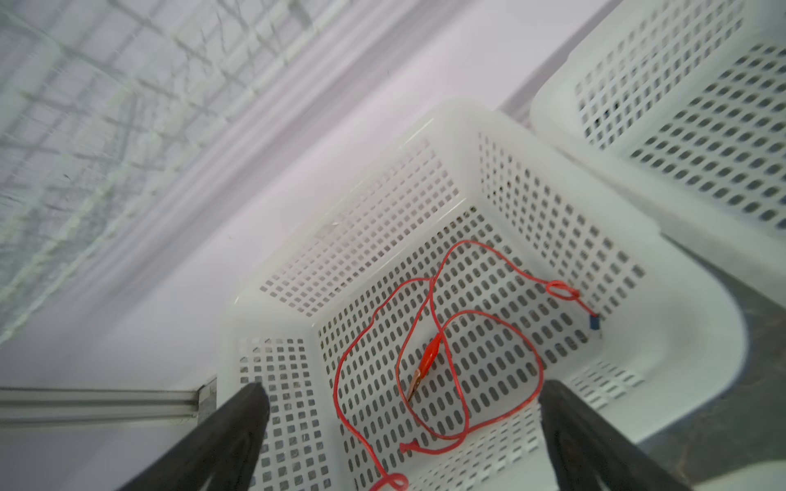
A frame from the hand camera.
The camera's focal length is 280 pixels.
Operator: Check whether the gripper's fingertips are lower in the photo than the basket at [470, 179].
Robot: Yes.
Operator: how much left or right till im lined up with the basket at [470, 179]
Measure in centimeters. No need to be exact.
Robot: 8cm right.
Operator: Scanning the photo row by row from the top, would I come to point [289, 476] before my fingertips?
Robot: No.
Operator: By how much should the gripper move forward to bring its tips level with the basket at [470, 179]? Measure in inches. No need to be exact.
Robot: Around 9in.
